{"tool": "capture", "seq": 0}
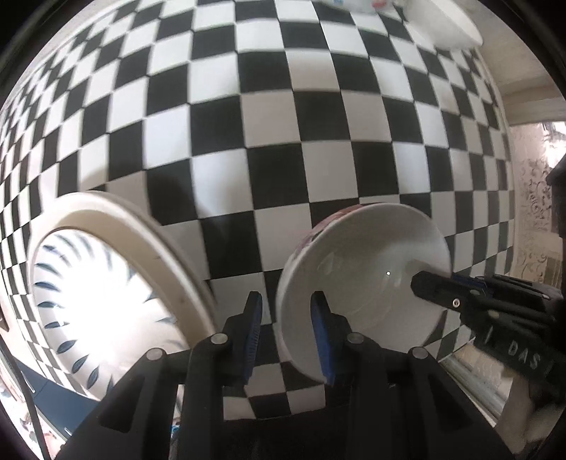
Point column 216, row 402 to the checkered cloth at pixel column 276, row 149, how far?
The Euclidean distance from point column 216, row 402 to the checkered cloth at pixel column 276, row 149 measures 6.0in.
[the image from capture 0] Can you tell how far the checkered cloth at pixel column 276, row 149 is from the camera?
Relative to the camera, the checkered cloth at pixel column 276, row 149 sits at a depth of 5.8in.
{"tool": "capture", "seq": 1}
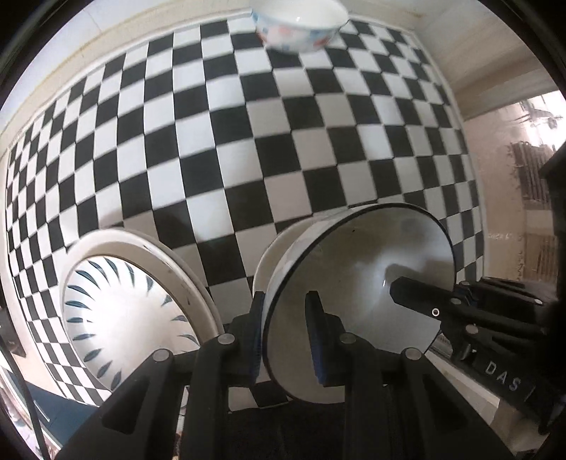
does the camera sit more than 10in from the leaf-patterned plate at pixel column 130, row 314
no
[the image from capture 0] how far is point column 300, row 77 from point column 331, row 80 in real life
A straight line from point column 331, row 80 to point column 300, row 77 would be 1.0in long.
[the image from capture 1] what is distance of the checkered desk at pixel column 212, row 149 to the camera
The distance from the camera to the checkered desk at pixel column 212, row 149 is 7.7in.
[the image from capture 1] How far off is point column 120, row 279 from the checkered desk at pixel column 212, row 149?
The segment joining the checkered desk at pixel column 212, row 149 and point column 120, row 279 has a length of 6.3in.
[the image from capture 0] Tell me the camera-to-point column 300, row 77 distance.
The camera sees point column 300, row 77 at a depth of 5.5in.
